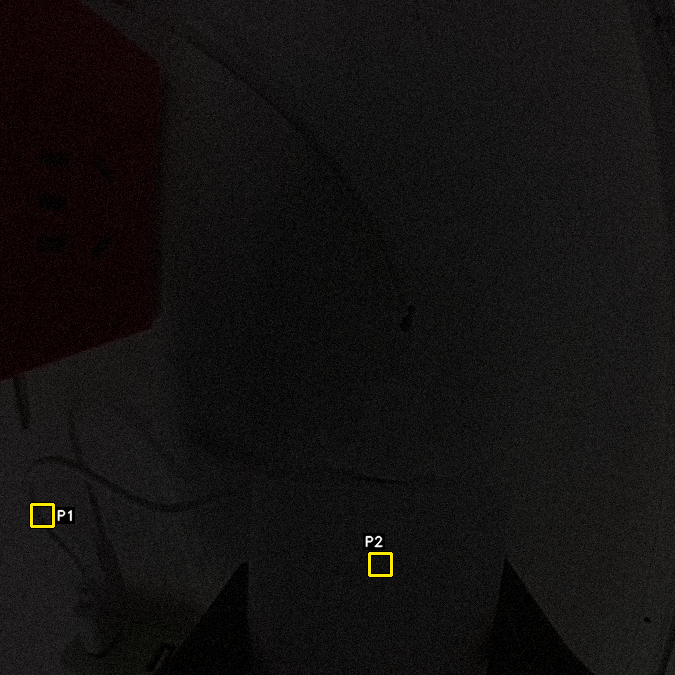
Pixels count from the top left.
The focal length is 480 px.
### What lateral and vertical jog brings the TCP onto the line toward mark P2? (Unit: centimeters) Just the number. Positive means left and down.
-0.2, -2.8

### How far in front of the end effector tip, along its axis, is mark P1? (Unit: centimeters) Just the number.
1.7

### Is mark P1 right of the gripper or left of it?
left

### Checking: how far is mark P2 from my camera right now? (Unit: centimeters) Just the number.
6.7

